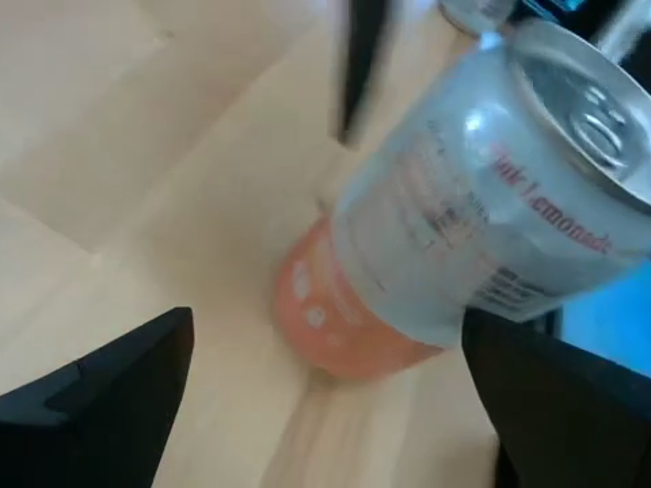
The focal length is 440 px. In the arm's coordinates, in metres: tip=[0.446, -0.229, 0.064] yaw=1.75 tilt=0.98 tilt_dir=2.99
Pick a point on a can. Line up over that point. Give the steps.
Can: pixel (460, 204)
Where the gripper would land: (234, 389)
Error right in the image ≈ 0.016 m
Error up in the image ≈ 0.020 m
Image right, in the arm's axes = (cos(yaw), sin(yaw)) = (cos(1.75), sin(1.75)) = (-0.178, 0.984)
Image up, in the arm's axes = (-sin(yaw), cos(yaw)) = (-0.984, -0.178)
Move = error right · image right + error up · image up = 0.016 · (-0.178, 0.984) + 0.020 · (-0.984, -0.178) = (-0.023, 0.012) m
Target = tip + move = (0.446, -0.229) + (-0.023, 0.012) = (0.423, -0.217) m
Length of the move = √((-0.023)² + 0.012²) = 0.026 m
Lined up before moving (within 0.02 m)? 0.026 ≥ 0.02, so no
